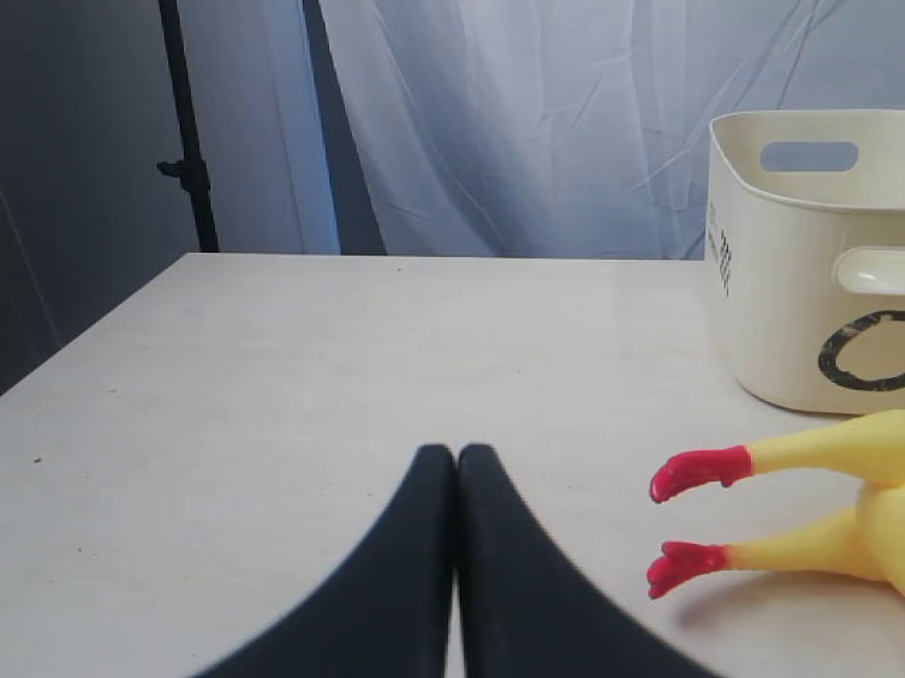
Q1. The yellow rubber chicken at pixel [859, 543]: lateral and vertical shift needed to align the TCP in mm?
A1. About 182 millimeters right and 139 millimeters down.

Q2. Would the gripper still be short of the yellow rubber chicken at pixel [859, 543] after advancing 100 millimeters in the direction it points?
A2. Yes.

